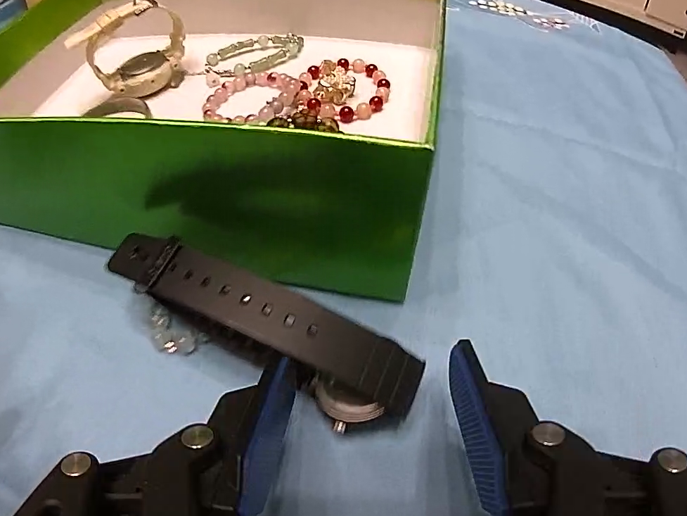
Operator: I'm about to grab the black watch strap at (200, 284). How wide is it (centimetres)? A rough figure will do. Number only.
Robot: 2
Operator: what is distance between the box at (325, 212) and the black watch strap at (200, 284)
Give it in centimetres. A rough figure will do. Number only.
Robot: 4
